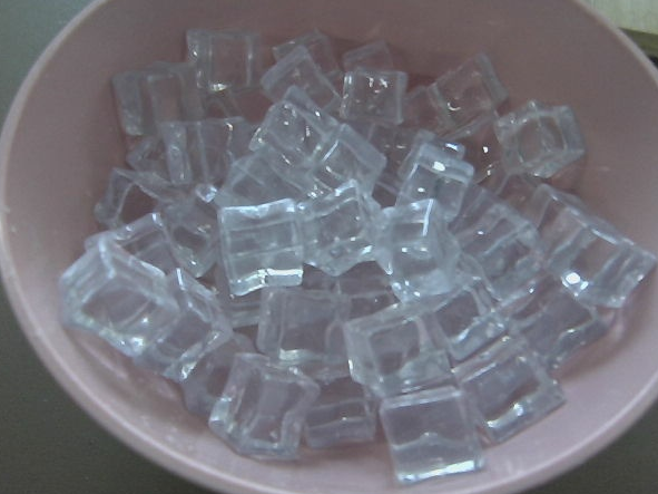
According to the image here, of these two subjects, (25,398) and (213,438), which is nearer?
(213,438)

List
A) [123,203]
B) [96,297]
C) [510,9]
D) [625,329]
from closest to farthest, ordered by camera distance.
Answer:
[96,297], [625,329], [123,203], [510,9]

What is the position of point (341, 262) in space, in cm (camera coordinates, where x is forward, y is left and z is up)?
(18.7, -0.4, -0.6)

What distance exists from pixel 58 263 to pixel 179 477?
0.335 feet

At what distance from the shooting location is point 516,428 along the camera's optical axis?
0.158 m

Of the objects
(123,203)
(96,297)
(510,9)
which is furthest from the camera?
(510,9)

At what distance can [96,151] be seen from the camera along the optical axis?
19.5cm

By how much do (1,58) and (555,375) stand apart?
0.335 metres

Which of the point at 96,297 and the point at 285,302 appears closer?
the point at 96,297

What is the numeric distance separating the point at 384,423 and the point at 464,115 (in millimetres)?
141

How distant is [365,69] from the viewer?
0.228 meters

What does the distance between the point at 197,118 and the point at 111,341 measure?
4.11 inches

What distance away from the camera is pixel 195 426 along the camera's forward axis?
15.3cm

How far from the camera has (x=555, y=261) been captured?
196 millimetres

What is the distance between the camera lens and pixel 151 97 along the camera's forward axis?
20.3 centimetres

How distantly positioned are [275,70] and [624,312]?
0.163 metres

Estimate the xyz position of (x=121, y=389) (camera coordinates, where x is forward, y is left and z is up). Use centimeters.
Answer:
(14.1, 5.6, -3.9)

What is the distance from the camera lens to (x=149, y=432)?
128 millimetres

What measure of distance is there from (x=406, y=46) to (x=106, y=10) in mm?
126

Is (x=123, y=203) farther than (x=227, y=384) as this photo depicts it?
Yes

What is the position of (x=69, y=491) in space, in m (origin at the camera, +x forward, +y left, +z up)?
(0.205, 0.102, -0.096)

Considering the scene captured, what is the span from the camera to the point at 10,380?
0.223 m

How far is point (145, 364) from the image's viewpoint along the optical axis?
0.155 meters
